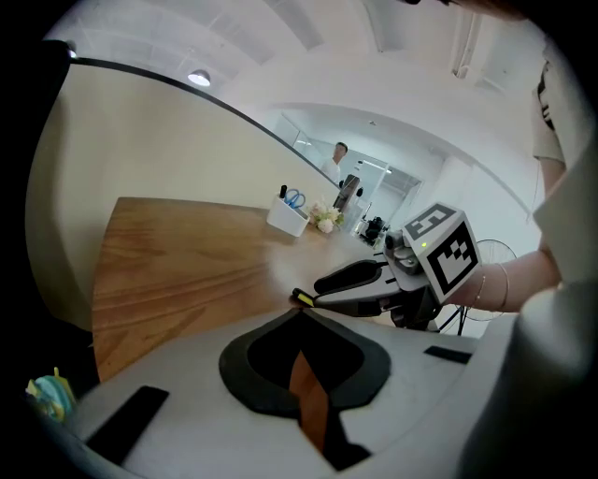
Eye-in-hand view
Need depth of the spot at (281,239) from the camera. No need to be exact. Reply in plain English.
It's roughly 0.4 m from the lens.

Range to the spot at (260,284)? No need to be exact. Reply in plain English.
I'd say 0.2 m.

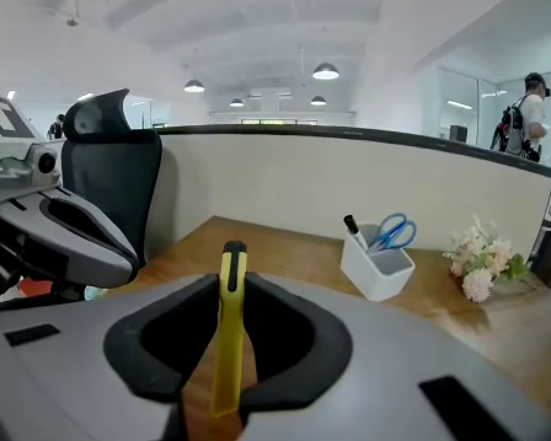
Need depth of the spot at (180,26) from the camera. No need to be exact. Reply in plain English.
It's roughly 2.0 m from the lens.

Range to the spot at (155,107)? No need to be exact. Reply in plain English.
I'd say 3.7 m.

